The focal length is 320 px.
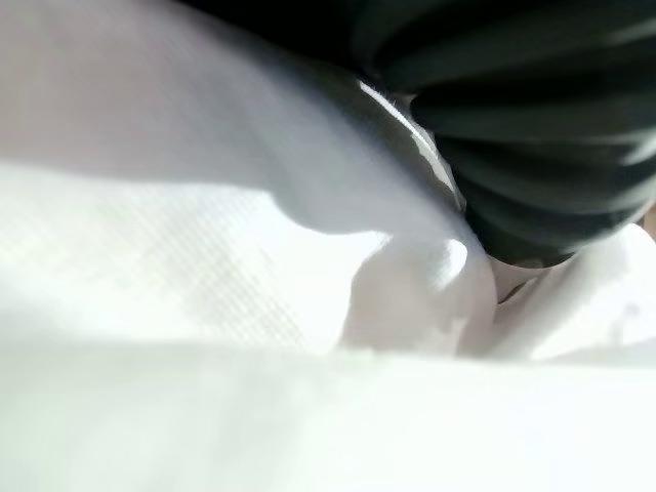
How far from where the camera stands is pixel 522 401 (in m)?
0.071

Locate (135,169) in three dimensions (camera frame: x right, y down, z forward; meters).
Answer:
(-0.033, -0.015, 0.052)

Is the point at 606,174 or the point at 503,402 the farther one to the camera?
the point at 503,402

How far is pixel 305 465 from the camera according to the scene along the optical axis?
0.061 metres

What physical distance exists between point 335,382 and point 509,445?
0.039 m

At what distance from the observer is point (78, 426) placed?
0.052 m

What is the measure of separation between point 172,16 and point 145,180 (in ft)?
0.093

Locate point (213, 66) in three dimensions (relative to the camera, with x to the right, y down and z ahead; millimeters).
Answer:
(-22, -35, 56)

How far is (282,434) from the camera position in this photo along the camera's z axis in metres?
0.061

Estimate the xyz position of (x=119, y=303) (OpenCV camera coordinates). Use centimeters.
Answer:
(-3.6, 0.7, 5.3)

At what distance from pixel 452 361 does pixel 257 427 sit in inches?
1.79

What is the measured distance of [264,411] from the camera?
61mm

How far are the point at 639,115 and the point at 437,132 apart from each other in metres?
0.030

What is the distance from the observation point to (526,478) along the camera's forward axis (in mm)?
65

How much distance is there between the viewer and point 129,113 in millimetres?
53

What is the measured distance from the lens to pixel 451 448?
66 mm

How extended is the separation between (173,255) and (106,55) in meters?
0.034

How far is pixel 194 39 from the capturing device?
5.5cm

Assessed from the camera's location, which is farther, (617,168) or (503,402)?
(503,402)
